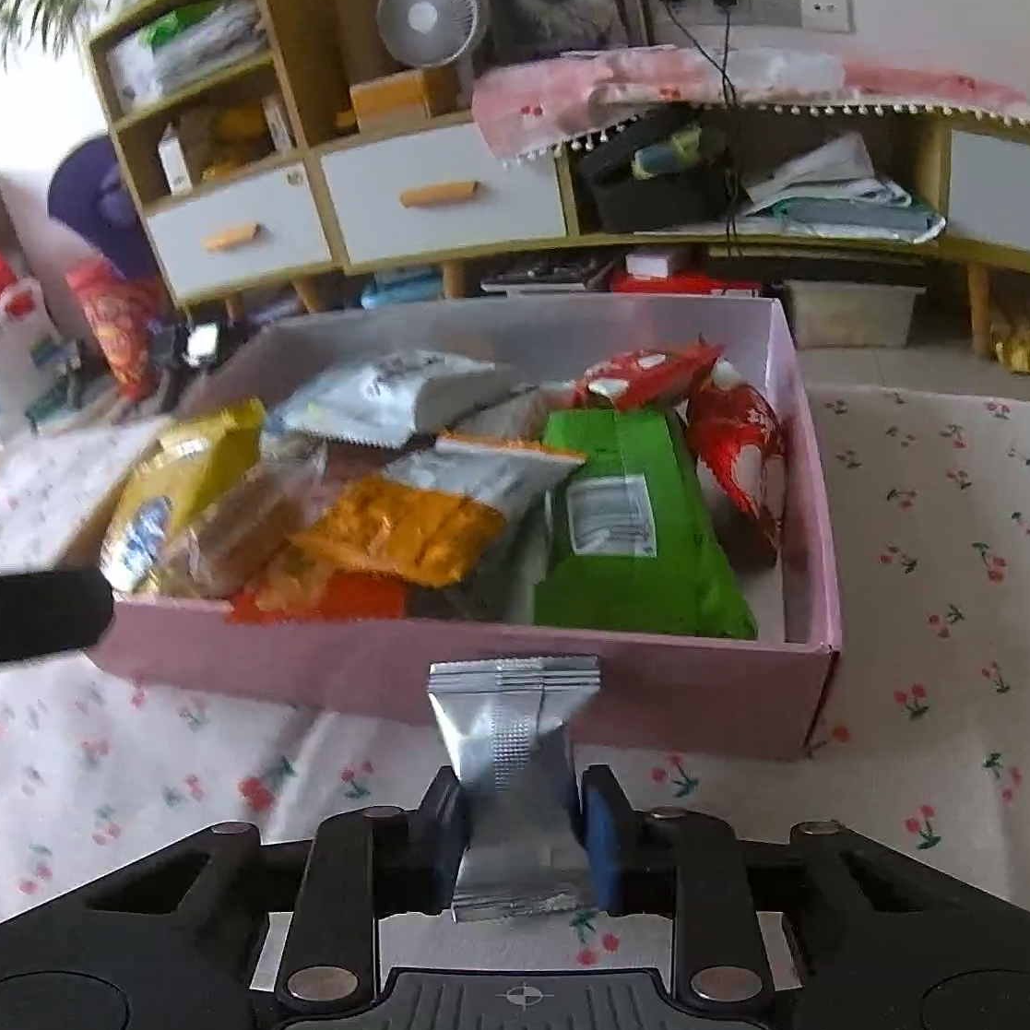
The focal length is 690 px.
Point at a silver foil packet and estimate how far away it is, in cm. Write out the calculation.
Position in the image: (515, 746)
Edge pixels: (512, 658), (529, 914)
Apparent span = √((529 − 512)² + (914 − 658)²) = 257 px
True span ≈ 5.1 cm
Distance from the camera = focal length × true span / apparent span = 690 × 5.1 / 257 = 13.7 cm
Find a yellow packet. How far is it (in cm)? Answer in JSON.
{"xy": [184, 496], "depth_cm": 21.2}
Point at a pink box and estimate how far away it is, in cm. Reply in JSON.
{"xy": [379, 667], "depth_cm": 17.7}
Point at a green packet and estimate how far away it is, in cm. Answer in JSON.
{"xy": [636, 526], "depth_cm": 16.8}
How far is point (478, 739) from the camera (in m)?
0.13
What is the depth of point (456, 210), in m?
0.90
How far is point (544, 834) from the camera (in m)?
0.13
